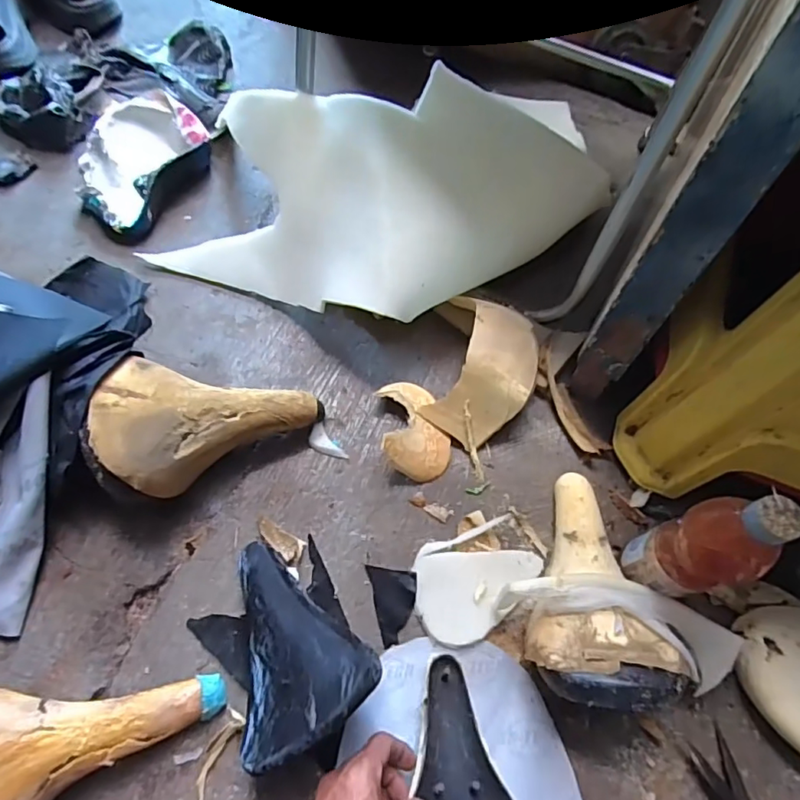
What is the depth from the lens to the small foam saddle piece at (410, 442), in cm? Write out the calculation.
Edges: (414, 383), (414, 481)
Actual size across the line of sight ≈ 11.3 cm
Apparent size = 481 − 383 = 98 px
Focal length ≈ 530 px
Depth = focal length × actual size ÷ apparent size = 530 × 11.3 ÷ 98 = 61.1 cm
